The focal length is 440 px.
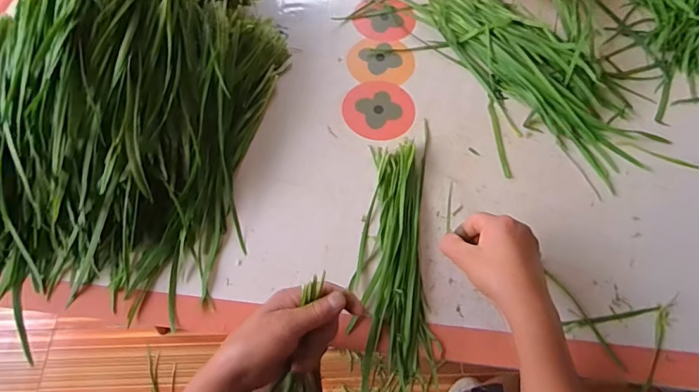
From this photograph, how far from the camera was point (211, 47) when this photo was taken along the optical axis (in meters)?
0.522

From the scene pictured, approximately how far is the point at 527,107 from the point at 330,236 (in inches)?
12.46

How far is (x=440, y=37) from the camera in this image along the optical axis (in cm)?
65.4

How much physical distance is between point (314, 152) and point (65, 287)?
31.0cm

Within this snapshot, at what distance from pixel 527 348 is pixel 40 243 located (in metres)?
0.488

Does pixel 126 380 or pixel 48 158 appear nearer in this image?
pixel 48 158

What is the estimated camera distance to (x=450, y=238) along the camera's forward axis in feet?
1.420

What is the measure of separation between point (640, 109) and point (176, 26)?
59.9 cm

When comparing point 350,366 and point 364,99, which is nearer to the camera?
point 364,99

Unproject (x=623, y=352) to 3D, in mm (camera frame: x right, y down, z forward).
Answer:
(276, 158, 447)

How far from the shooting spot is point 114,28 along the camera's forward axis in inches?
18.54

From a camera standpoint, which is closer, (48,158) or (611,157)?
(48,158)

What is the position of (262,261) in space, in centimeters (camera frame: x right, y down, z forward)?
(-9.5, 7.1, 47.5)

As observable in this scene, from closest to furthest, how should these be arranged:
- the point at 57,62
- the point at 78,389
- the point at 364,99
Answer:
the point at 57,62 → the point at 364,99 → the point at 78,389

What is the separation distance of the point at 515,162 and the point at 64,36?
522 millimetres

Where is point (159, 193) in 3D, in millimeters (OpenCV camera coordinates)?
(-209, -2, 483)

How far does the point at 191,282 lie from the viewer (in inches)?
18.00

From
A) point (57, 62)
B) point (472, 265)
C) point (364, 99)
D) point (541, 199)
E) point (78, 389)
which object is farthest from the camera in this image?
point (78, 389)

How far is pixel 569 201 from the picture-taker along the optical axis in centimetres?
52.8

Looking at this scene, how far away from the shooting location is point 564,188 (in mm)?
537

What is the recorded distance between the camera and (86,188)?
0.445 m

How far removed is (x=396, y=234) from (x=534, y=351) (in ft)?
0.592

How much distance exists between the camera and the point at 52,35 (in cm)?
45.6
